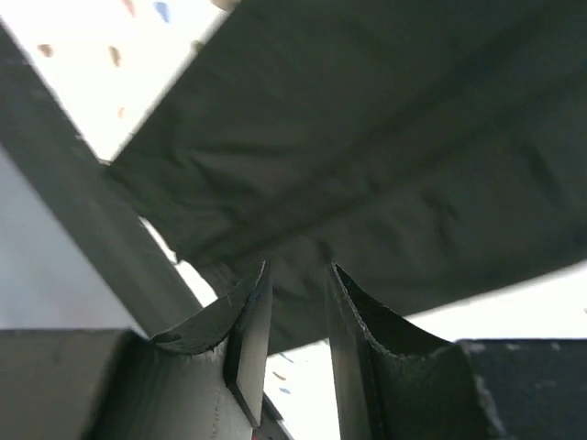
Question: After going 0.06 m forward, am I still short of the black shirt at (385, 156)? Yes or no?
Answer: yes

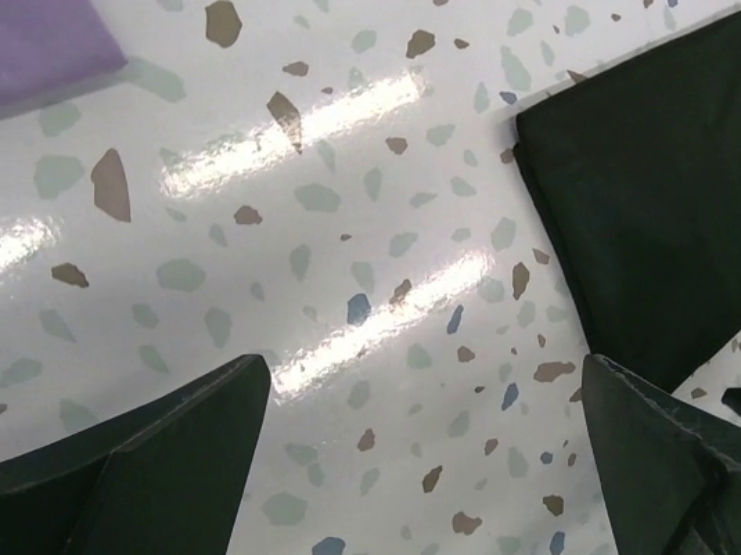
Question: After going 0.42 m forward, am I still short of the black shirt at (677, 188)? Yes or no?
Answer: no

